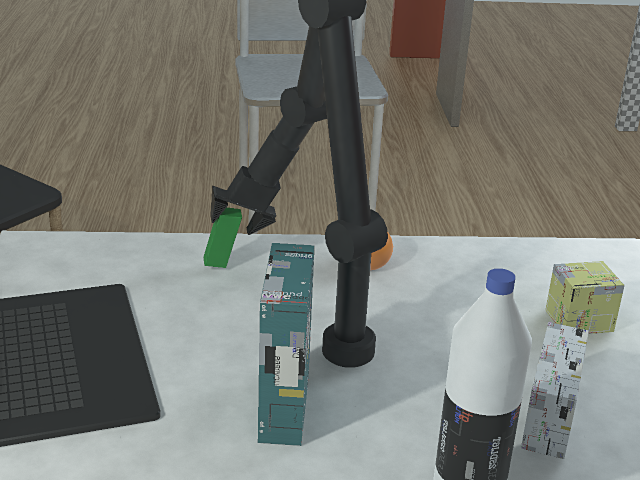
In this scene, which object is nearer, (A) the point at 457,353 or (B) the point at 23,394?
(A) the point at 457,353

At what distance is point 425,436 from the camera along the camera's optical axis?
128.5 cm

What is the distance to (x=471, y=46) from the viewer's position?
4935 mm

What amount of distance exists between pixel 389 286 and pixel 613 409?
1.395 feet

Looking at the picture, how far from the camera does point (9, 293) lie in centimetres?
154.7

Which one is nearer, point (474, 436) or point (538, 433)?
point (474, 436)

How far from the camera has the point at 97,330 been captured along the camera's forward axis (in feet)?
4.745

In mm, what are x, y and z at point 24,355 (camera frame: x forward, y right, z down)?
(1382, -421, 165)

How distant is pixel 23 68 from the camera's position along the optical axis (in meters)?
4.357

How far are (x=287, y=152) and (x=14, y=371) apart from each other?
508mm

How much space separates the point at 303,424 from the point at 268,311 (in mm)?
208

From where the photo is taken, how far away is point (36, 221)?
3.098 metres

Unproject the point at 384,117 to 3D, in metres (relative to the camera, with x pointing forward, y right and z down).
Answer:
(4.021, 0.267, -0.508)

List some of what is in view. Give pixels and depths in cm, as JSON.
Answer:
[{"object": "box", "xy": [285, 343], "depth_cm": 118.1}, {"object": "bottle", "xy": [484, 386], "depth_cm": 106.6}]

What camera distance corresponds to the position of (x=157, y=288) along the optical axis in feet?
5.181

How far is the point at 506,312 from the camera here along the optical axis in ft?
3.434

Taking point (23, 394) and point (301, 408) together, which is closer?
point (301, 408)

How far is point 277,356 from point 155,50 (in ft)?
12.141
